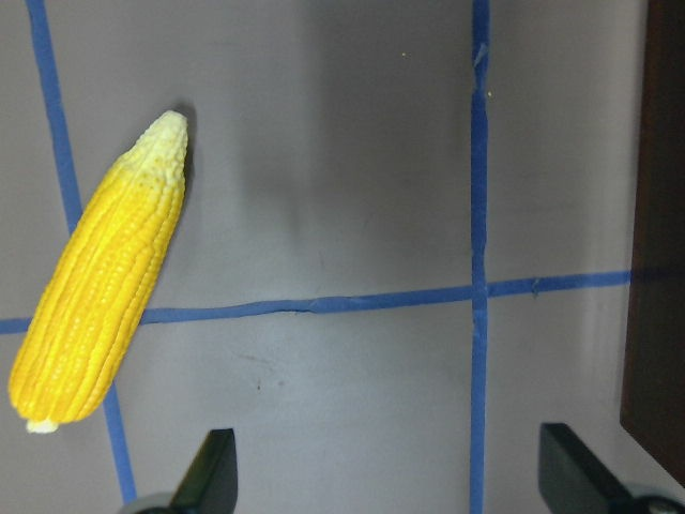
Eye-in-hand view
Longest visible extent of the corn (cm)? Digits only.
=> 19.9
